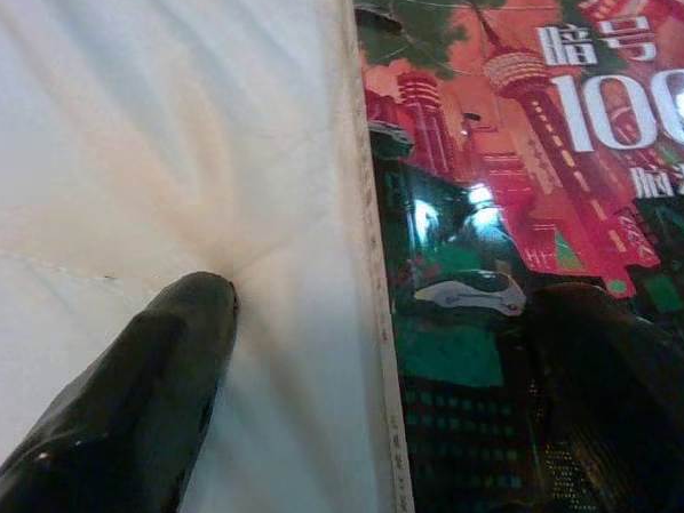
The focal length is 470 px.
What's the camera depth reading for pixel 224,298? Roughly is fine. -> 0.10 metres
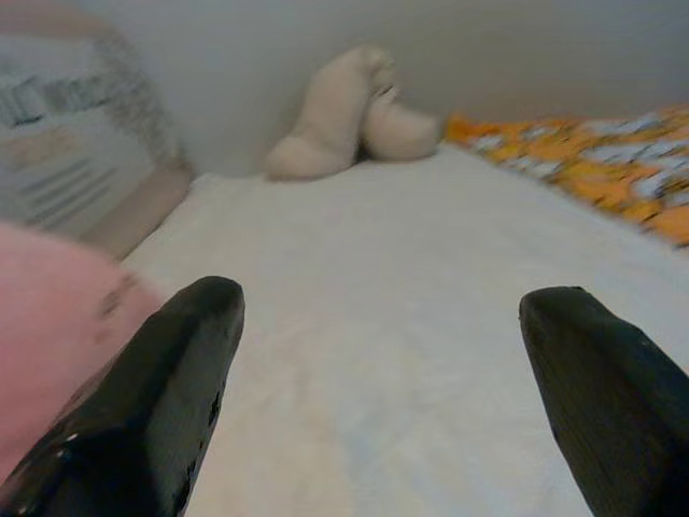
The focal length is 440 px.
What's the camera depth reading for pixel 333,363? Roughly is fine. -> 0.46 metres
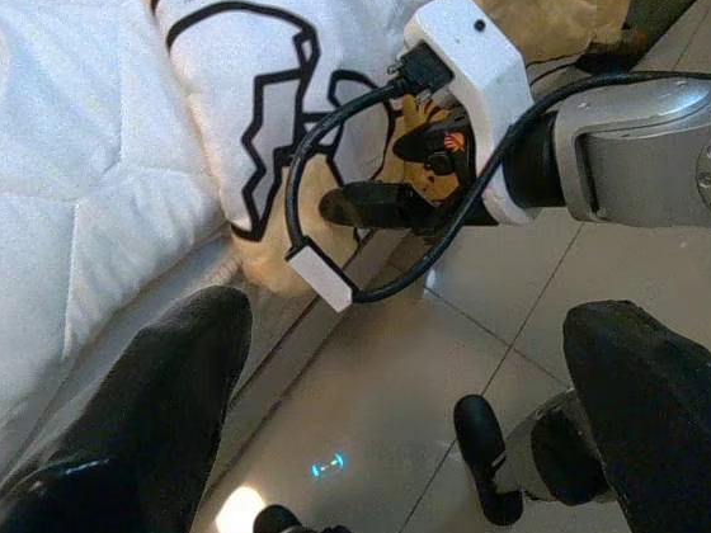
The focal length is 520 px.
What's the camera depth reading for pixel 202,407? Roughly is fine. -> 0.08 metres
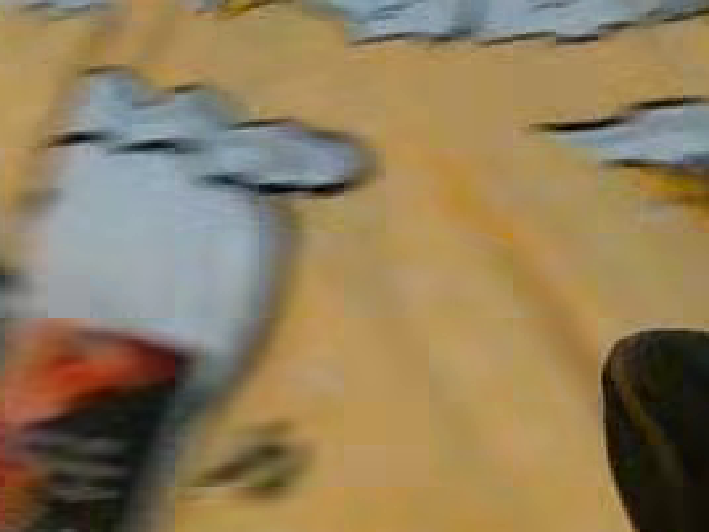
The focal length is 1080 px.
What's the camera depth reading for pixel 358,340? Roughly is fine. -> 0.28 metres
